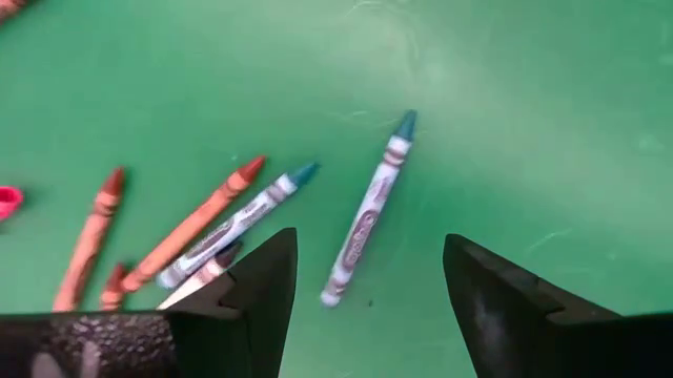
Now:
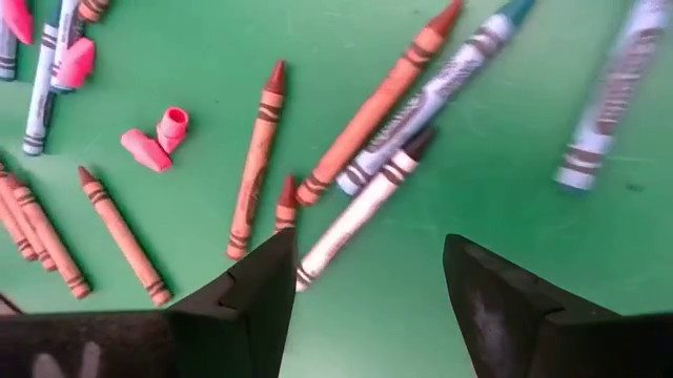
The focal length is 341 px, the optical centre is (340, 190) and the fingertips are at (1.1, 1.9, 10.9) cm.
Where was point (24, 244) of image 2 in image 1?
out of view
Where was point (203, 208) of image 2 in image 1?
[26, 281]
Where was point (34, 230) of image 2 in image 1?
out of view
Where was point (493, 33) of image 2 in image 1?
[282, 188]
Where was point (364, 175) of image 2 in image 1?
[181, 274]
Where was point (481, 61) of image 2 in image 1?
[272, 205]
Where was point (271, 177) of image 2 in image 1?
[101, 263]
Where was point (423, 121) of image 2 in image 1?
[230, 239]
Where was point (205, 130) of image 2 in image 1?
[41, 205]
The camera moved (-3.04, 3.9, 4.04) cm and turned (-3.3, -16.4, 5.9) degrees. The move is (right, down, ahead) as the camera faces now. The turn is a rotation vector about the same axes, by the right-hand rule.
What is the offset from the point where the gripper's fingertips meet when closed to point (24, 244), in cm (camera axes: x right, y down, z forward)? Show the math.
Same point in image 1: out of view, so can't triangulate
Depth by eye: about 22.5 cm
Right of the camera: about -21.2 cm
Down from the camera: about 3.6 cm
From the fingertips = (right, down, depth) - fingertips = (-21.2, 3.6, 22.5) - (1.1, 1.9, 10.9) = (-22.3, 1.7, 11.6) cm
Would closing now pinch that exact spot? no
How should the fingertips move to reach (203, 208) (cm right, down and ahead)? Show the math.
Same point in image 1: (26, 281)
Lens distortion: small
Corrected for the turn = (26, 281) rotated by (3.3, 16.4, -5.9) degrees = (182, 267)
Parallax in y = 267 - 208 = 59 px
Pixels from centre = 267 - 190 = 77 px
Depth = (focal length * move down - pixels from centre * move ahead) / parallax = (341 * 3.9 - 77 * 4.04) / 59 = (1329.9 - 311.08) / 59 = 1018.82 / 59 = 17.3 cm
Right of the camera = (x - centre x) * depth / focal length = (203 - 340) * 17.3 / 341 = -7.0 cm
Down from the camera = (y - centre y) * depth / focal length = (208 - 190) * 17.3 / 341 = 0.9 cm
From the fingertips = (right, down, depth) - fingertips = (-7.0, 0.9, 17.3) - (1.1, 1.9, 10.9) = (-8.1, -1.0, 6.4) cm
Would closing now pinch that exact spot? no
